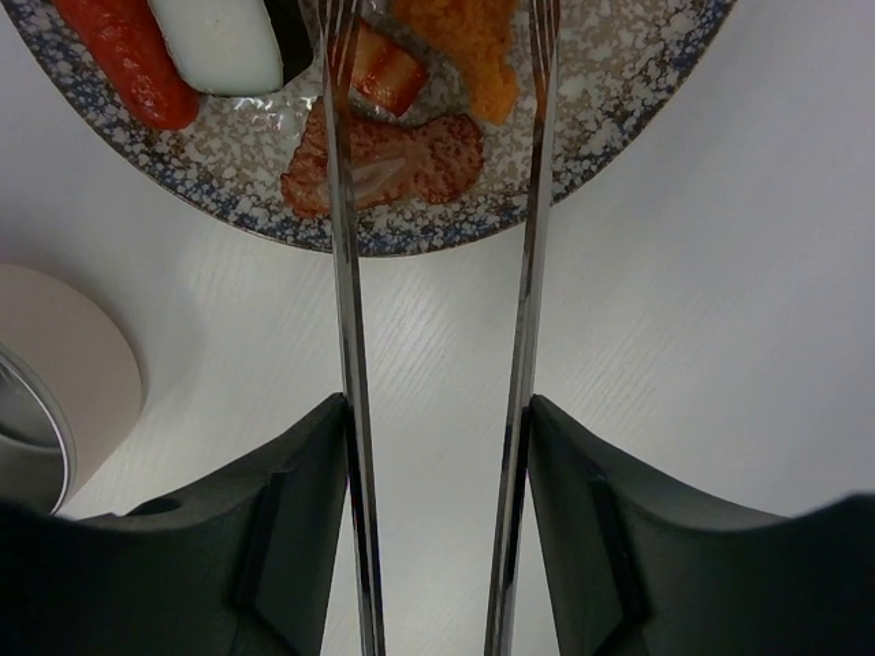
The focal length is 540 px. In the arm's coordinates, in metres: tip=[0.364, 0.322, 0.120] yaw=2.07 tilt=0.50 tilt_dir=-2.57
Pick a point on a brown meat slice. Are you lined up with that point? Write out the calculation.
Brown meat slice: pixel (429, 163)
Spot straight below the gripper: (448, 292)
Error right in the picture ~ -0.007 m
Error up in the picture ~ 0.058 m
Picture right, in the arm's axes = (cos(yaw), sin(yaw)) = (cos(2.07), sin(2.07)) = (-0.479, 0.878)
Picture up, in the arm's axes = (-sin(yaw), cos(yaw)) = (-0.878, -0.479)
Move = error right * picture right + error up * picture up = -0.007 * (-0.479, 0.878) + 0.058 * (-0.878, -0.479) = (-0.048, -0.034) m
New position = tip + move = (0.364, 0.322) + (-0.048, -0.034) = (0.316, 0.288) m
Length of the move = sqrt((-0.048)**2 + (-0.034)**2) = 0.059 m
Lined up (within 0.02 m)? 0.059 >= 0.02, so no
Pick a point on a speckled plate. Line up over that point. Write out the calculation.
Speckled plate: pixel (630, 51)
Spot straight below the gripper: (448, 292)
Error right in the picture ~ 0.068 m
Error up in the picture ~ 0.097 m
Picture right, in the arm's axes = (cos(yaw), sin(yaw)) = (cos(2.07), sin(2.07)) = (-0.479, 0.878)
Picture up, in the arm's axes = (-sin(yaw), cos(yaw)) = (-0.878, -0.479)
Move = error right * picture right + error up * picture up = 0.068 * (-0.479, 0.878) + 0.097 * (-0.878, -0.479) = (-0.118, 0.013) m
New position = tip + move = (0.364, 0.322) + (-0.118, 0.013) = (0.246, 0.335) m
Length of the move = sqrt((-0.118)**2 + 0.013**2) = 0.119 m
Lined up before moving (within 0.02 m)? 0.119 >= 0.02, so no
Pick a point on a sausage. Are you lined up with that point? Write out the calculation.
Sausage: pixel (119, 33)
Spot straight below the gripper: (448, 292)
Error right in the picture ~ -0.110 m
Error up in the picture ~ 0.102 m
Picture right, in the arm's axes = (cos(yaw), sin(yaw)) = (cos(2.07), sin(2.07)) = (-0.479, 0.878)
Picture up, in the arm's axes = (-sin(yaw), cos(yaw)) = (-0.878, -0.479)
Move = error right * picture right + error up * picture up = -0.110 * (-0.479, 0.878) + 0.102 * (-0.878, -0.479) = (-0.037, -0.145) m
New position = tip + move = (0.364, 0.322) + (-0.037, -0.145) = (0.327, 0.177) m
Length of the move = sqrt((-0.037)**2 + (-0.145)**2) = 0.150 m
Lined up (within 0.02 m)? 0.150 >= 0.02, so no
